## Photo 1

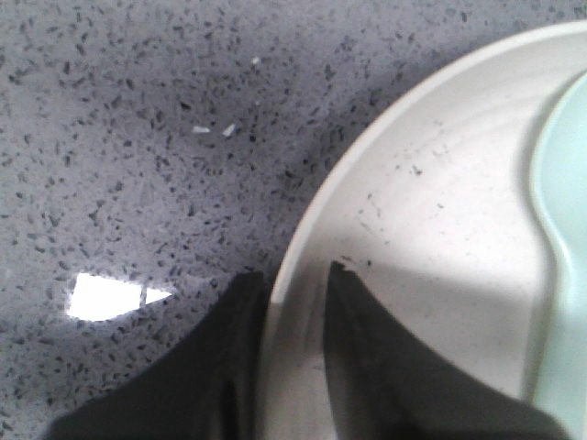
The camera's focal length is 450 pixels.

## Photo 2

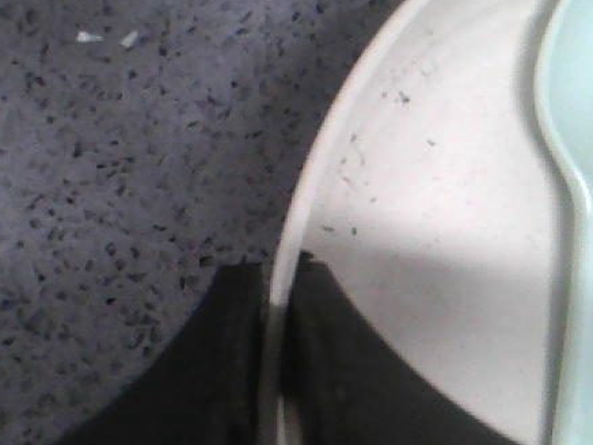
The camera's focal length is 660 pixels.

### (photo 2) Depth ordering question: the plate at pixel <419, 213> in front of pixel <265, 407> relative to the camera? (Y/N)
N.

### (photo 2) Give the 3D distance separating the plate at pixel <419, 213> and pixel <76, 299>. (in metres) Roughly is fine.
0.08 m.

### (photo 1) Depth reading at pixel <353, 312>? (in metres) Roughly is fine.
0.09 m.

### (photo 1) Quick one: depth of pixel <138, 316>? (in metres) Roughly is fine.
0.13 m.

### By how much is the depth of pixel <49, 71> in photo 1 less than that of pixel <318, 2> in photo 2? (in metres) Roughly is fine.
0.02 m.

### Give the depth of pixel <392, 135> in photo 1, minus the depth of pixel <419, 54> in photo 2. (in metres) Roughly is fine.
-0.02 m.

